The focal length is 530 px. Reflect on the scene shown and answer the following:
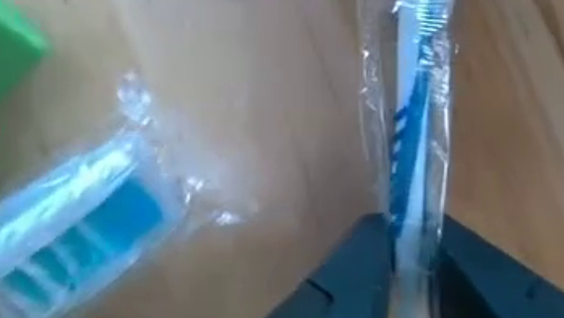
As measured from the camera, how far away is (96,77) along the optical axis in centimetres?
11.7

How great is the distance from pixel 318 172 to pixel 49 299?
2.20 inches

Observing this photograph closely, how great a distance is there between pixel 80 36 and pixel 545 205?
0.11 metres

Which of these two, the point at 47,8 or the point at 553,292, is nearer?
the point at 553,292

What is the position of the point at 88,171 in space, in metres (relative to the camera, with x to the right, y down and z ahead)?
(-0.035, 0.002, 0.104)

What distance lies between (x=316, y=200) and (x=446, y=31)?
4.5 centimetres

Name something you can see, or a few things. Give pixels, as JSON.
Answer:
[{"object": "clear-wrapped toothbrush", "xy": [412, 60]}]

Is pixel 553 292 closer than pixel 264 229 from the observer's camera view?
Yes

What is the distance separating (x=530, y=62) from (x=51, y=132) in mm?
108

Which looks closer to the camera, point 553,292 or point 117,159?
point 553,292

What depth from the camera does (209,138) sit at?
0.382 feet

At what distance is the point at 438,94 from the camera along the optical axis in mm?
102

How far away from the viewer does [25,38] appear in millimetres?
98

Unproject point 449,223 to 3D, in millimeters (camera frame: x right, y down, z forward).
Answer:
(31, 12, 95)

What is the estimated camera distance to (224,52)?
0.386 ft

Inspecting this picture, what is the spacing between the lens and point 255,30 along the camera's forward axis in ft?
0.39

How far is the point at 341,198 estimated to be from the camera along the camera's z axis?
0.379 feet

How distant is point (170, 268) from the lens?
0.376 feet
